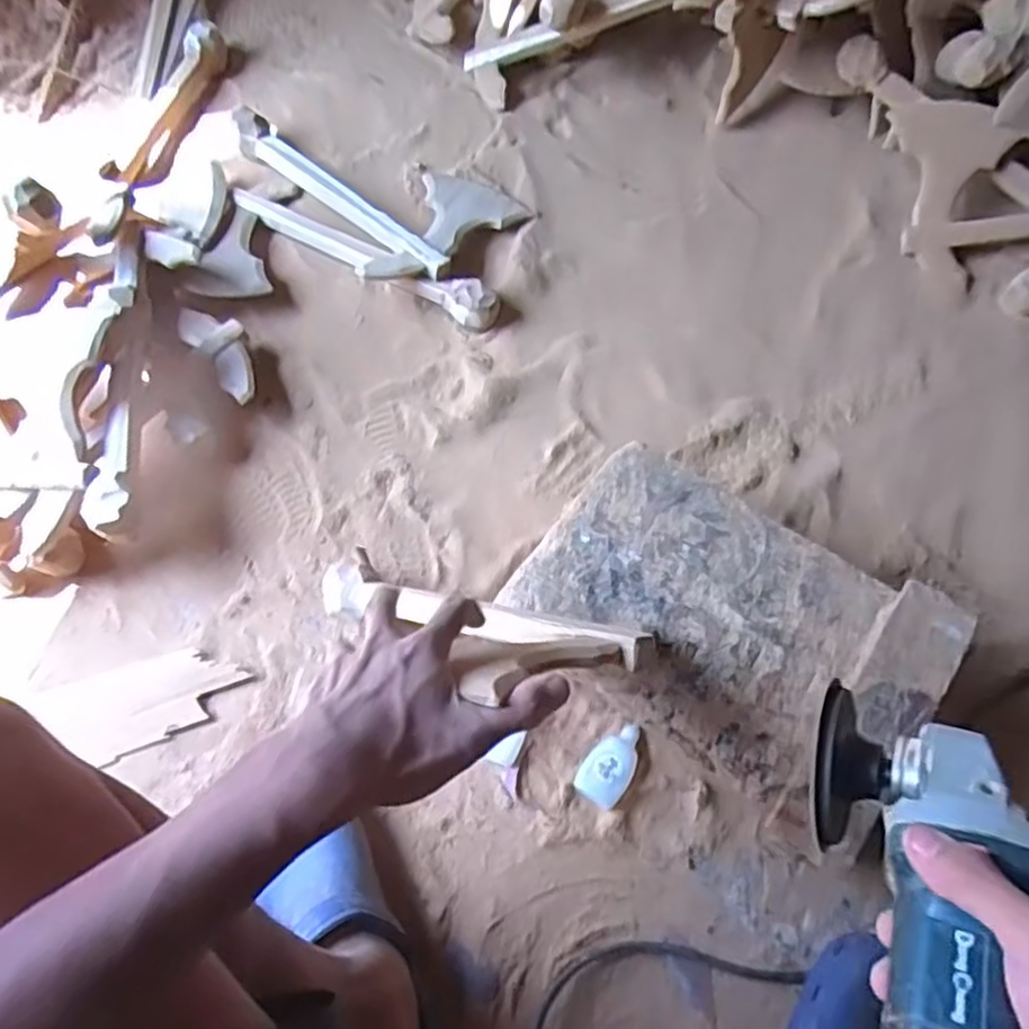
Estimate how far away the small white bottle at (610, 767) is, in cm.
73.4
